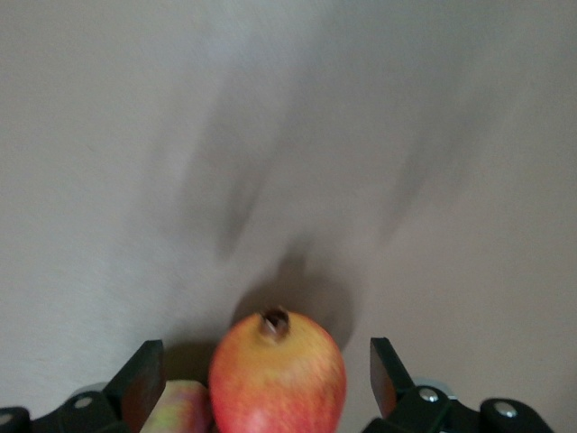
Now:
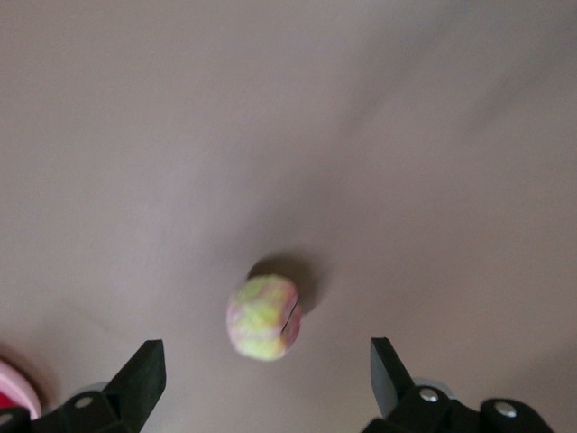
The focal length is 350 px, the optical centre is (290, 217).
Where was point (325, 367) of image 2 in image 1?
out of view
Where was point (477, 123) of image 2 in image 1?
[376, 62]
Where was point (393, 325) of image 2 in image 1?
[372, 390]
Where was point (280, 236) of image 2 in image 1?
[159, 315]
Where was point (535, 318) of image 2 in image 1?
[552, 313]
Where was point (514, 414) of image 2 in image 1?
on the gripper
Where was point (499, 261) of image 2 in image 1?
[478, 248]
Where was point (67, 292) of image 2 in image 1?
out of view
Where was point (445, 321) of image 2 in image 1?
[440, 359]
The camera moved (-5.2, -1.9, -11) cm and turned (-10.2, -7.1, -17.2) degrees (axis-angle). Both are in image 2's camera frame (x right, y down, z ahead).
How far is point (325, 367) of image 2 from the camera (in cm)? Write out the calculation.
In image 1: out of view, so can't triangulate
Estimated depth ~ 39.9 cm
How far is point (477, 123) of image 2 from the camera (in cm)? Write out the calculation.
In image 1: (376, 62)
Lens distortion: small
With the camera's turn undone = (376, 62) rotated by (10.2, 7.1, 17.2) degrees = (494, 17)
Shift in y = 17 - 123 = -106 px
Pixels from centre = 17 - 217 = -200 px
Depth = (focal length * move down - pixels from centre * move ahead) / shift = (350 * (-1.9) - (-200) * (-11)) / (-106) = (-665 - 2200) / (-106) = -2865 / (-106) = 27.0 cm
